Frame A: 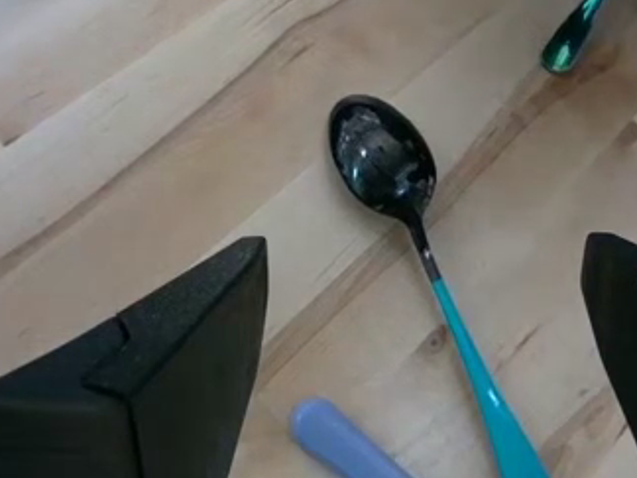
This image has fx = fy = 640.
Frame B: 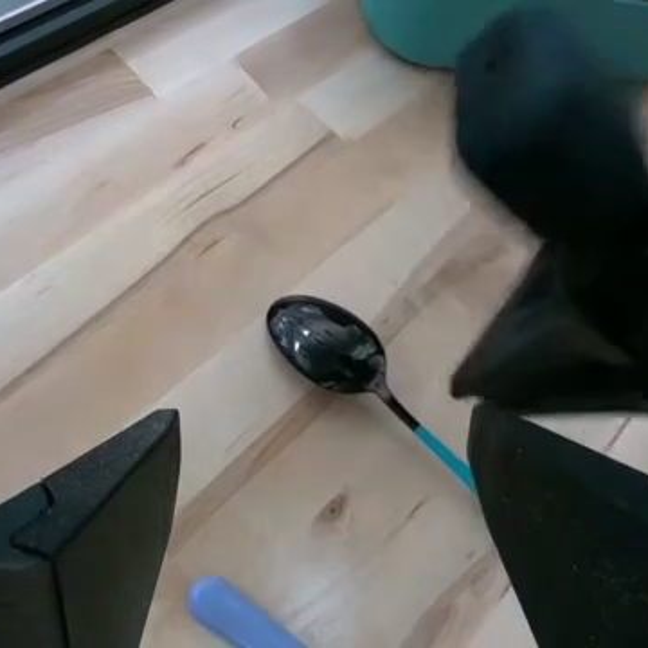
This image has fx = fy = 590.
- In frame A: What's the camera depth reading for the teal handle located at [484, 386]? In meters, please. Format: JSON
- {"value_m": 0.260}
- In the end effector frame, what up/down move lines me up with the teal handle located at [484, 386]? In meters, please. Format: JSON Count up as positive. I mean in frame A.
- {"up_m": -0.124}
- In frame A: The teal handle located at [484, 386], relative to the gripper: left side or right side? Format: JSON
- {"value": "right"}
